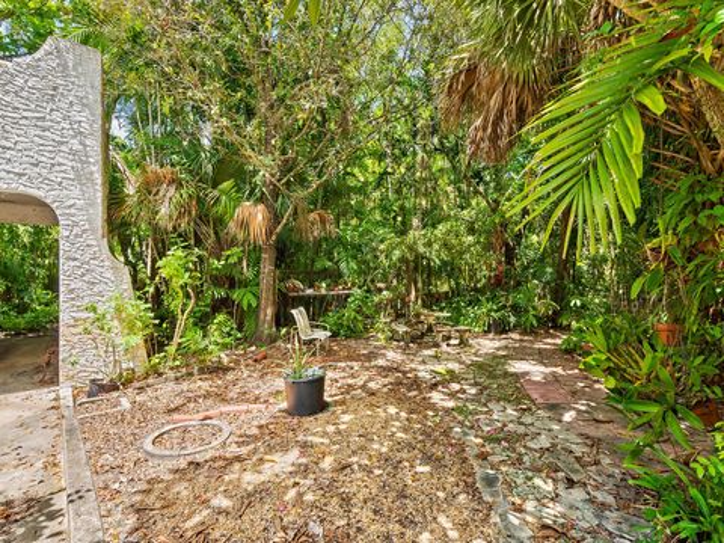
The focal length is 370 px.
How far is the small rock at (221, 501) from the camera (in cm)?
211.1
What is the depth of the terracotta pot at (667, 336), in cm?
285.5
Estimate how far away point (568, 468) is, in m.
2.426
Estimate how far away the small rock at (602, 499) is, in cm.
211.4
